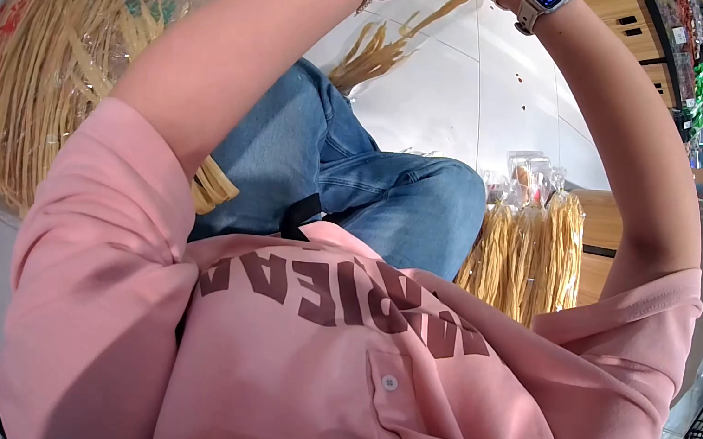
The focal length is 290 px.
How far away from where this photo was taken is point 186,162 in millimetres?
138

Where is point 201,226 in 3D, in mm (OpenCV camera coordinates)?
(-202, 11, 350)

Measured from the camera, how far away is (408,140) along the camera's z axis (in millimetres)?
745

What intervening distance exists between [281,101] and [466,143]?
2.125ft

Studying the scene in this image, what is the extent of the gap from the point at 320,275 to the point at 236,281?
77 mm

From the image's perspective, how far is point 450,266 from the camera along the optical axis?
1.560ft

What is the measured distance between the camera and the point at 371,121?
0.701 m

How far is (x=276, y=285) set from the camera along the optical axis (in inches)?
6.72

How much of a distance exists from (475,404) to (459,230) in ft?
1.211

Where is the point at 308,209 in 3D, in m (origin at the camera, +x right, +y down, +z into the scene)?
(-0.064, -0.014, 0.426)

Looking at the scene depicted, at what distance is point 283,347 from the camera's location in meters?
0.142

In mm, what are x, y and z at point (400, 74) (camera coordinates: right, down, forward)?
(132, -397, 704)

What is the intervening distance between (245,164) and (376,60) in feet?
0.903

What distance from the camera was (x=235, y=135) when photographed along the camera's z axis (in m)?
0.351

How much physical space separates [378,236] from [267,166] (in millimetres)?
206

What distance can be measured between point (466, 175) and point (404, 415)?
0.464 m

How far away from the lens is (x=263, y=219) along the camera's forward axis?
0.370m

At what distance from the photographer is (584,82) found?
0.124 meters
